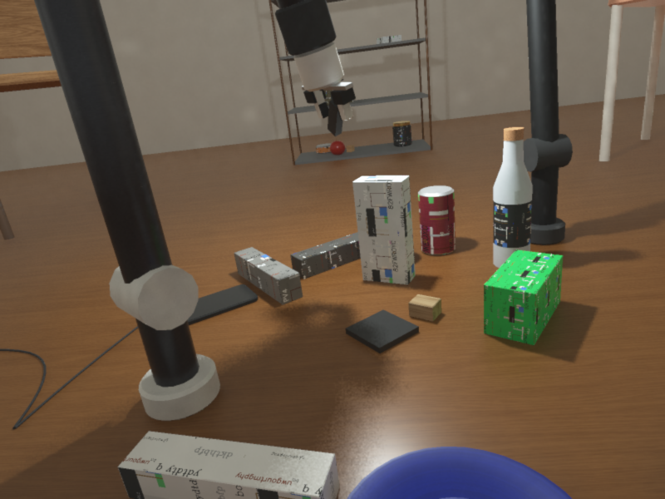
| the surface at <73, 260>–the can located at <437, 219> distance (mm) | 872 |
| camera range to the can located at <437, 219> (mm) | 849 |
| distance from the surface at <414, 327> to the surface at <193, 353> (mm) | 291 |
| 3D distance between the surface at <225, 365> and the box located at <385, 228> (mm) | 330 |
| measured distance the surface at <549, 315> to the surface at <190, 285> (mm) | 463 |
| the surface at <414, 327> depth from viewpoint (mm) | 632 |
